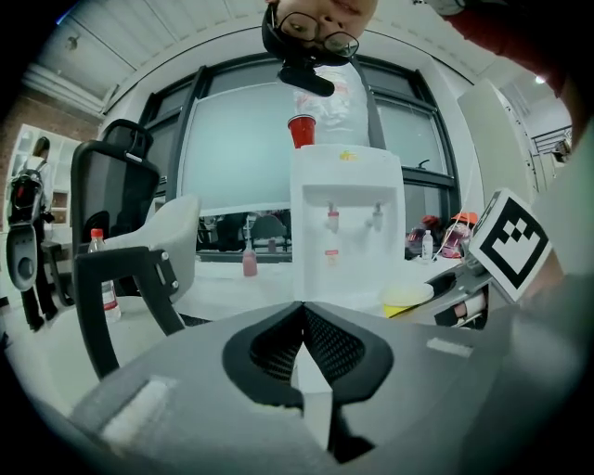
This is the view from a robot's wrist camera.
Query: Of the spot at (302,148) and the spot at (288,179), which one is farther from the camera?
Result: The spot at (288,179).
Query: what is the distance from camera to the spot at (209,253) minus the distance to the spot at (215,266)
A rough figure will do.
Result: About 0.16 m.
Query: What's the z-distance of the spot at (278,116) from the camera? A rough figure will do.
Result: About 0.93 m.
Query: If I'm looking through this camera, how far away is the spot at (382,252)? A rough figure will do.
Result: About 0.35 m.
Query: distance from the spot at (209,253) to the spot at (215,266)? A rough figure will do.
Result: About 0.24 m.
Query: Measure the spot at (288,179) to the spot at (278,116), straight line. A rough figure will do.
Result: About 0.57 m.
